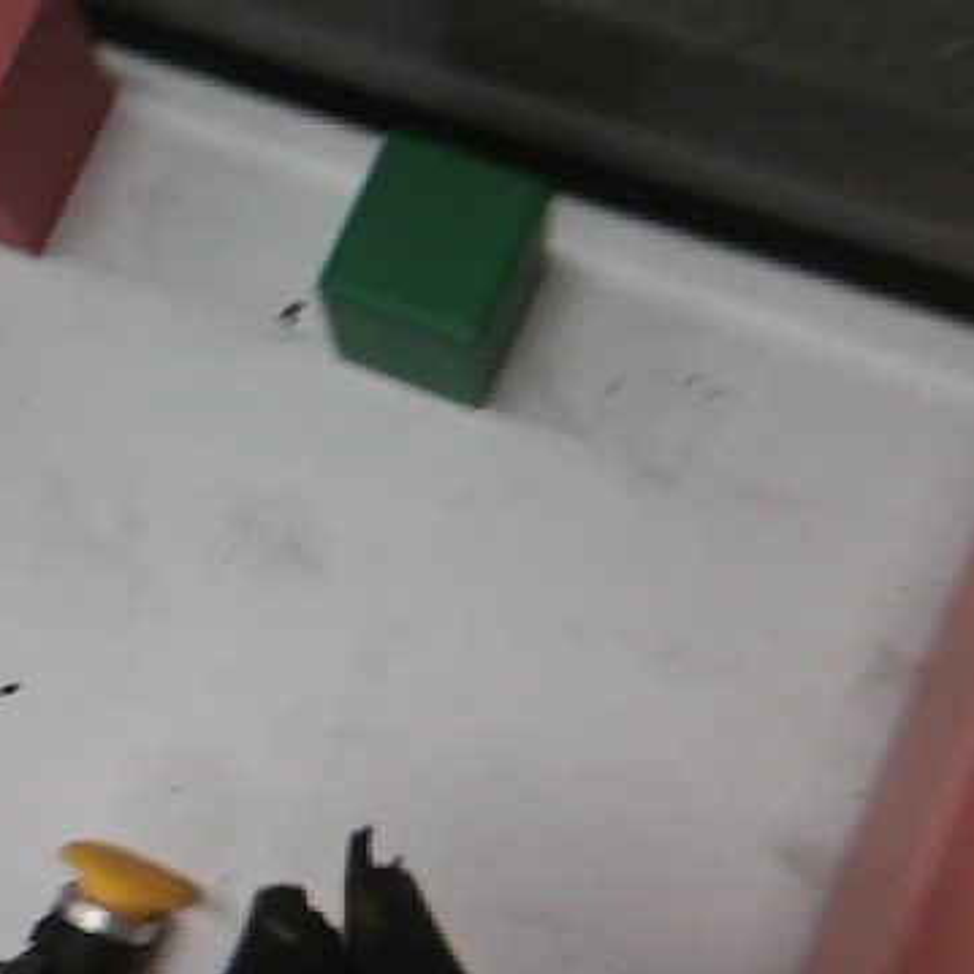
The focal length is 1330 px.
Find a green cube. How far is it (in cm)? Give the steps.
Pixel: (440, 250)
Edge pixels: (392, 372), (477, 158)
Size in pixels = sqrt((477 - 392)^2 + (372 - 158)^2) = 230 px
Real size ≈ 6.2 cm
Depth = focal length * real size / size in pixels = 1330 * 6.2 / 230 = 35.9 cm
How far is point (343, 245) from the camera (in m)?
0.354
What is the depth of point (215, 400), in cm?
40.5
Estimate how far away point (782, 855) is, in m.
0.357
